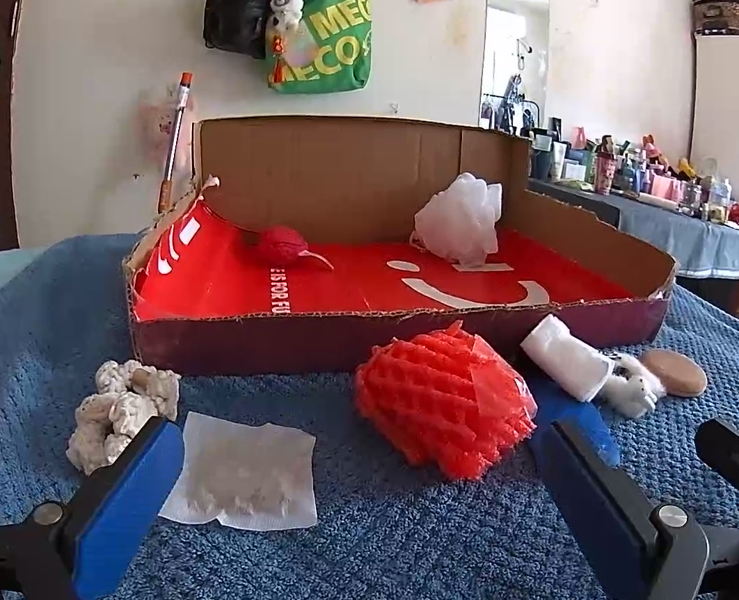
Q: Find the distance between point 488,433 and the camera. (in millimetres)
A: Around 145 millimetres.
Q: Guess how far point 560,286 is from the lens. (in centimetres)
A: It's about 37.6 centimetres away.
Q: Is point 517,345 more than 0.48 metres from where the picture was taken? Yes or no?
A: No.
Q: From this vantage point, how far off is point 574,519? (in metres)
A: 0.081 metres from the camera.
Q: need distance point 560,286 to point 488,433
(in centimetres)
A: My estimate is 27.5 centimetres.
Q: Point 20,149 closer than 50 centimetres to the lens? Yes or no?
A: No.
